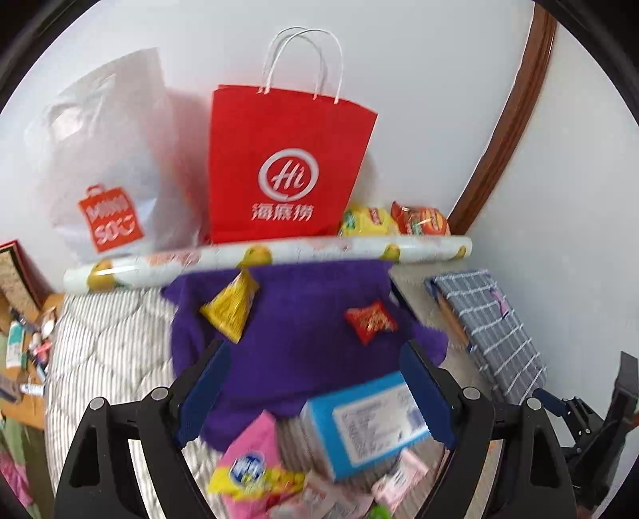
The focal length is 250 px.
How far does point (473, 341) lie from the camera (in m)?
0.36

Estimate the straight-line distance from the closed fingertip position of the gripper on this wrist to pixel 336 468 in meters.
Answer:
0.14

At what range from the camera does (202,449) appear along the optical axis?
0.20 meters

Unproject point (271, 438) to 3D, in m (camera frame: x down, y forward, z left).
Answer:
(0.145, 0.185, 0.039)

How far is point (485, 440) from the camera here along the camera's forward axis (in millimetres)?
46

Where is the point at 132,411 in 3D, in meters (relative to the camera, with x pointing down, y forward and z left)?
(0.046, 0.058, 0.063)

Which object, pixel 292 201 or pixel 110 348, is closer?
pixel 110 348

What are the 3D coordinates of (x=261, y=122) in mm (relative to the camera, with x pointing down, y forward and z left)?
(-189, 251, 65)

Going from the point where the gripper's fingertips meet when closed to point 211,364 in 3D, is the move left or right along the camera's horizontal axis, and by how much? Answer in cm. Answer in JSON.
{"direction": "left", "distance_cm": 4.0}

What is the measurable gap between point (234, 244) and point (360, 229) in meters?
0.25

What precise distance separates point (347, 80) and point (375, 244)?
300mm

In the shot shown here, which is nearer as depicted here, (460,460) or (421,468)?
(460,460)

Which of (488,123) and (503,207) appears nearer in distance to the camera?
(488,123)

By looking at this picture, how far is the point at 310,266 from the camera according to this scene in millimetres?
383

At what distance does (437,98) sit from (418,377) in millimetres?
545

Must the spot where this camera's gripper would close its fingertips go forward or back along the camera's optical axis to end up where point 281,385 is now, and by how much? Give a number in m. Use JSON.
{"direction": "forward", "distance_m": 0.141}

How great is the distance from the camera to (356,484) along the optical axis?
20.0 cm

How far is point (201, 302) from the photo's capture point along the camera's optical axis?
310 mm

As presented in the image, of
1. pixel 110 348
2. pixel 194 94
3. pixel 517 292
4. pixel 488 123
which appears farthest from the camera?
pixel 517 292

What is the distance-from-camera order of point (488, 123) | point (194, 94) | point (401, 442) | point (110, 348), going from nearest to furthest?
point (401, 442) → point (110, 348) → point (194, 94) → point (488, 123)

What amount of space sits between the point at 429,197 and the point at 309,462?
65.3cm

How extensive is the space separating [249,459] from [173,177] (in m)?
0.34

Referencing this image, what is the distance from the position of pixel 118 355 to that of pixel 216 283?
0.18m

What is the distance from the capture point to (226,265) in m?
0.33

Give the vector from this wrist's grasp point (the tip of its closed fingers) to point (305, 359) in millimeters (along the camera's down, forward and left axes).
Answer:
(70, 172, 12)

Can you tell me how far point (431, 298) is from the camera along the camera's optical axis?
445mm

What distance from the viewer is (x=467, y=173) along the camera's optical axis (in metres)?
0.56
